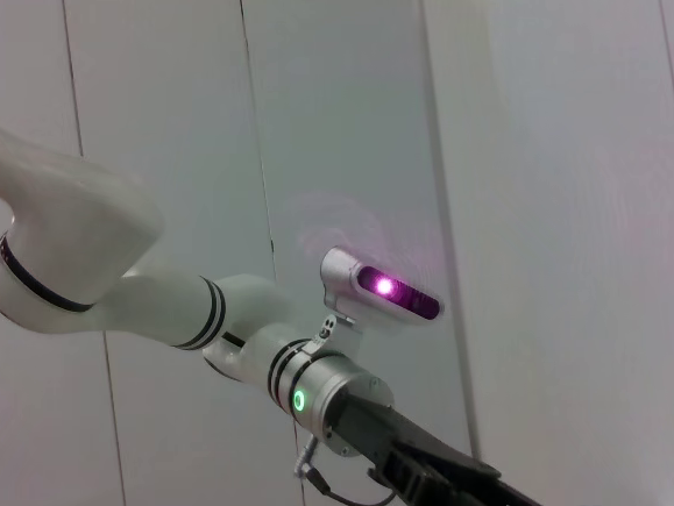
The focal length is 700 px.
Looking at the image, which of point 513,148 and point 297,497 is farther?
point 297,497

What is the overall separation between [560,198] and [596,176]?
9.9 cm

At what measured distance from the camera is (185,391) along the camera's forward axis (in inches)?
59.01

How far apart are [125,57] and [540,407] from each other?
101.6 centimetres

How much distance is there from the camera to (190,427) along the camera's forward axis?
59.17 inches

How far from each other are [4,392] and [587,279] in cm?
122.4

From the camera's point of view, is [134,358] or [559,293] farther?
[134,358]

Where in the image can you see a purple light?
[383, 287]

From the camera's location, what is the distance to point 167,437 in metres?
1.505

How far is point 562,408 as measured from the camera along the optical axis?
3.280 ft

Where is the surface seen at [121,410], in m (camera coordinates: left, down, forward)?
(0.453, 0.331, 1.504)

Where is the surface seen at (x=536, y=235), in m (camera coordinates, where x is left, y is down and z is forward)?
(-0.287, -0.025, 1.015)

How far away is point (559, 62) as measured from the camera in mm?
878

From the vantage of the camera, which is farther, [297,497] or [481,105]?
[297,497]

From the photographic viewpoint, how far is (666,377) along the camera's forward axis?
74.7 cm

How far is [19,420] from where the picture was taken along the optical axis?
151.7 cm

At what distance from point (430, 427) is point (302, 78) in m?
0.758

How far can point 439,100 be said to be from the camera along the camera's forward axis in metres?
1.350

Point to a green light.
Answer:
[300,401]
